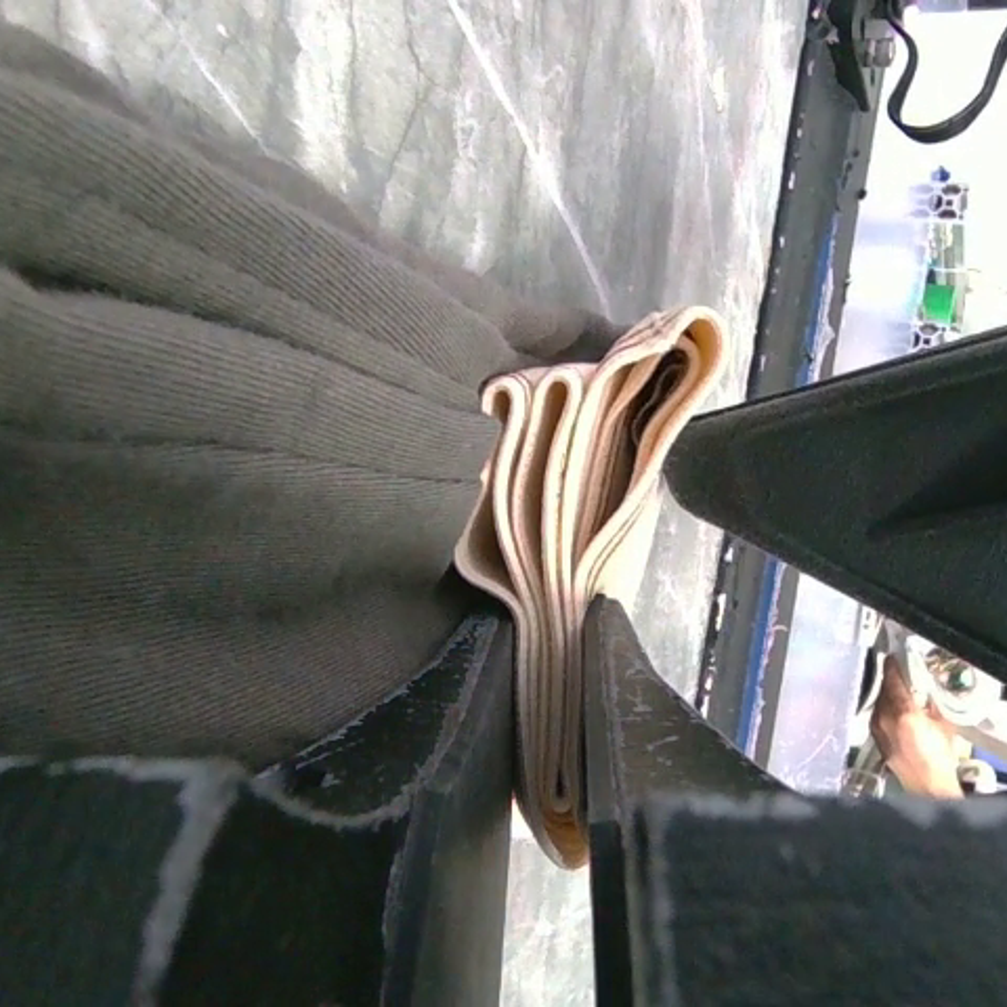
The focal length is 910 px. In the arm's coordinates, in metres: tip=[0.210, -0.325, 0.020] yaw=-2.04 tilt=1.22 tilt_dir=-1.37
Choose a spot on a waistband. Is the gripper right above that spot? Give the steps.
Waistband: at (577, 527)
Spot straight below the gripper: (486, 601)
Offset right in the image ≈ -0.011 m, ignoring height (the point only appears right of the landing spot because of the viewpoint)
Offset up in the image ≈ 0.019 m
Image right, in the arm's axes = (cos(yaw), sin(yaw)) = (cos(-2.04), sin(-2.04)) = (-0.452, -0.892)
Image up, in the arm's axes = (-sin(yaw), cos(yaw)) = (0.892, -0.452)
Move = offset right × image right + offset up × image up = -0.011 × (-0.452, -0.892) + 0.019 × (0.892, -0.452) = (0.022, 0.001) m
Goal = tip + move = (0.210, -0.325) + (0.022, 0.001) = (0.232, -0.324) m
Length of the move = √(0.022² + 0.001²) = 0.022 m
Lined up (within 0.02 m)? 0.022 ≥ 0.02, so no
